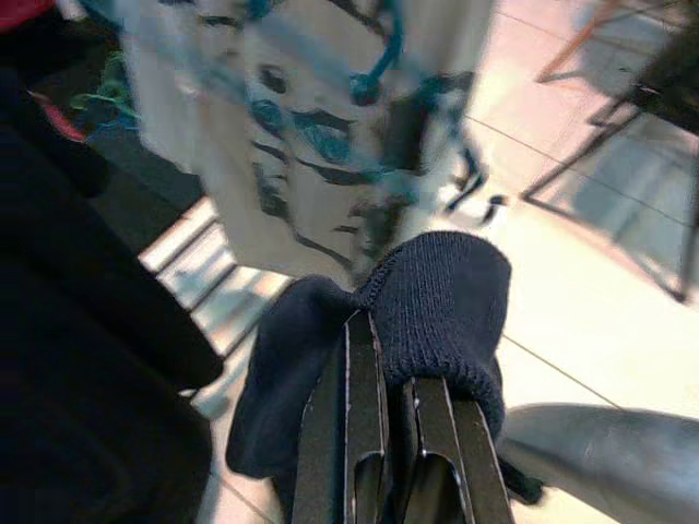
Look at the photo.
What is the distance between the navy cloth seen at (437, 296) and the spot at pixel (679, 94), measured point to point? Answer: Around 103 cm.
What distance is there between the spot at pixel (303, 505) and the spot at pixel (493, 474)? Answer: Around 3 cm.
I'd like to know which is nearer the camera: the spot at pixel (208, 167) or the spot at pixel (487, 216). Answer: The spot at pixel (208, 167).
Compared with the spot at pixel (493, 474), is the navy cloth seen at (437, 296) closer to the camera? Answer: No.
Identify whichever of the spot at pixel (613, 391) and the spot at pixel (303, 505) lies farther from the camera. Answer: The spot at pixel (613, 391).
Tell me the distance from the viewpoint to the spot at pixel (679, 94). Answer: Around 85 cm.
